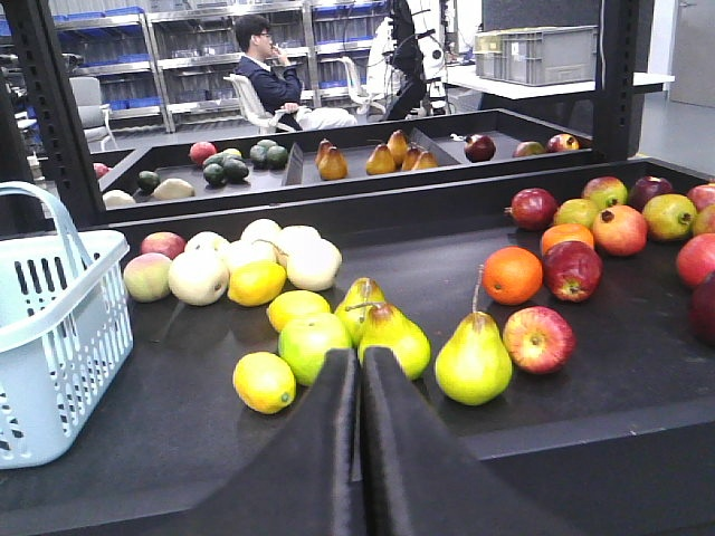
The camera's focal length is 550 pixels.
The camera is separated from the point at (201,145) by 67 in.
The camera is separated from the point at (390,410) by 4 in.
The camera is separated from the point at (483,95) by 123 in.
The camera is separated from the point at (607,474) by 16 in.
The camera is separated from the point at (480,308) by 29 in.
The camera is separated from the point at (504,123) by 69 in.
